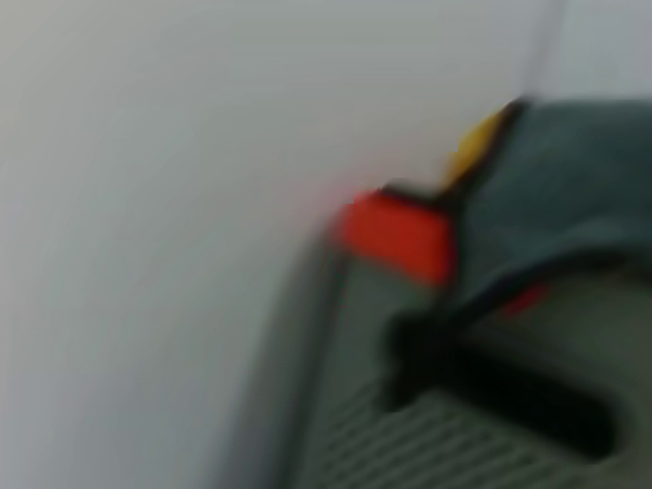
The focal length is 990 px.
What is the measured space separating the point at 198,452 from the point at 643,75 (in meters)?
0.32

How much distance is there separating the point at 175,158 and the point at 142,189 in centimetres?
1.8

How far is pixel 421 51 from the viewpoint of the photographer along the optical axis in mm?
455

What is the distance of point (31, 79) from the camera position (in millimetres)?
341

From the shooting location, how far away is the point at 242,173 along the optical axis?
1.347ft

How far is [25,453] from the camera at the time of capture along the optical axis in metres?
0.38

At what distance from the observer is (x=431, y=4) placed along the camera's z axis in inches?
17.74

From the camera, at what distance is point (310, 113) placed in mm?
425

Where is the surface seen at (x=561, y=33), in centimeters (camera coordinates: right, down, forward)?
(12.0, -10.8, 53.0)

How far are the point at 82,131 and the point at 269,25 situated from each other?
9.0 centimetres

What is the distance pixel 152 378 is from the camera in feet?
1.35

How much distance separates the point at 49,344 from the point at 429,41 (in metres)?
0.22

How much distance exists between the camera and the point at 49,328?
14.72 inches

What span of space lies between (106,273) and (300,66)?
0.12m

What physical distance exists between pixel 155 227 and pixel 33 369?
0.07 m

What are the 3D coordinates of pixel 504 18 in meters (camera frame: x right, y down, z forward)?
(0.083, -0.106, 0.486)

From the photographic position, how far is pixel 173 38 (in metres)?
0.37

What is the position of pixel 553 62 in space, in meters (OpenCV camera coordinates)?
(0.114, -0.092, 0.523)
